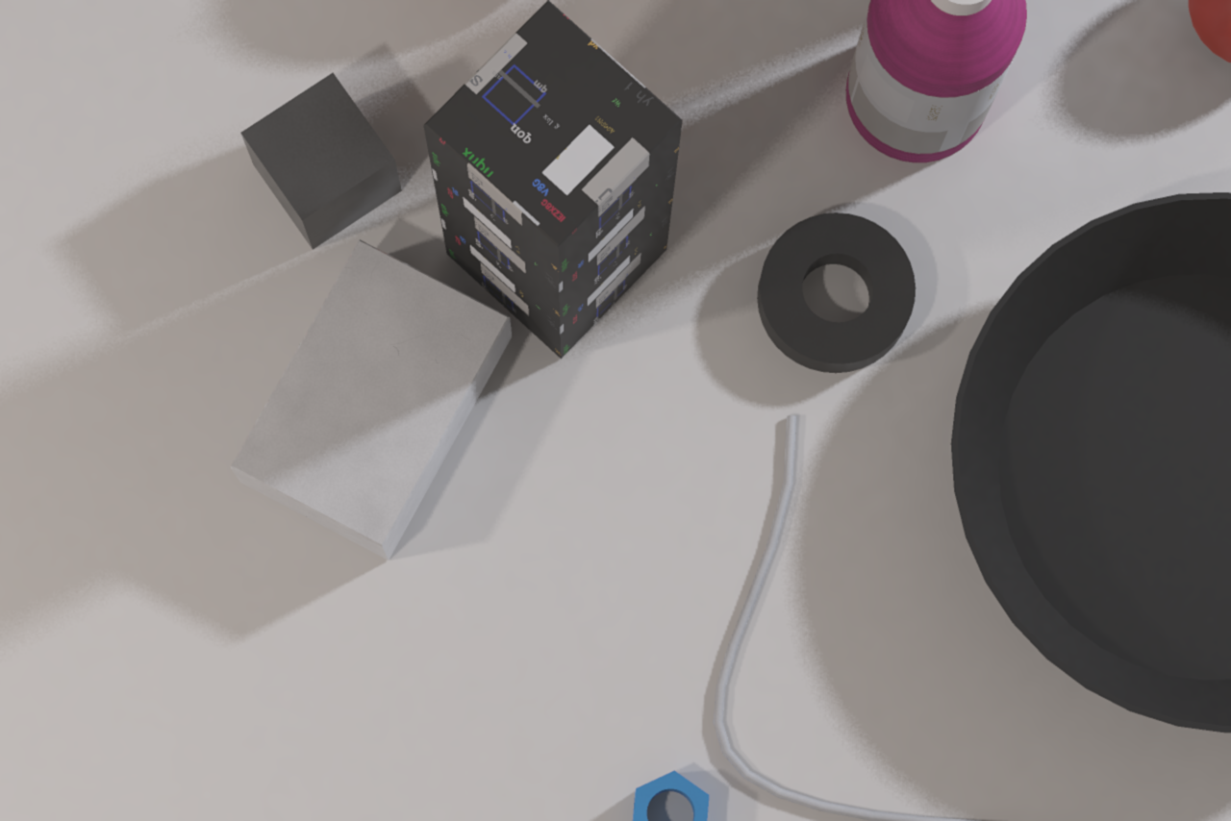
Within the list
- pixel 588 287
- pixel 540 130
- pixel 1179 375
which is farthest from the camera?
pixel 1179 375

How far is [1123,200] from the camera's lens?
125.8 centimetres

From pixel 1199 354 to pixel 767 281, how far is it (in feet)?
0.655

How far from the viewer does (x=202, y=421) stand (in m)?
1.231

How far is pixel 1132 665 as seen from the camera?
1208 millimetres

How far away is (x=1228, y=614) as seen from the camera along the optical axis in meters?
1.215

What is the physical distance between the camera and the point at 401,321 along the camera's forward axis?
1201 mm

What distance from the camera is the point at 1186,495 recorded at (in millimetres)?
1226

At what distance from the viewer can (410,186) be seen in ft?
4.116

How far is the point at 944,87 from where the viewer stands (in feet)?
3.783

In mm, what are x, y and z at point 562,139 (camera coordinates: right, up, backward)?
(-21, 105, -1057)

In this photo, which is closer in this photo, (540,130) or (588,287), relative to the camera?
(540,130)

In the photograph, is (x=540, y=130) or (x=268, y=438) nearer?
(x=540, y=130)

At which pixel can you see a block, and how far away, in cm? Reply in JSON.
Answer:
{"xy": [322, 161], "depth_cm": 120.5}

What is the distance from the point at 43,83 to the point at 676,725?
1.363ft

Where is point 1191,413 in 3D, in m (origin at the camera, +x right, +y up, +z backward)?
(0.260, -0.002, -1.234)

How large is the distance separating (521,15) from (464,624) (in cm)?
28.6

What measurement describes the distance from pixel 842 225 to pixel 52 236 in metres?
0.360
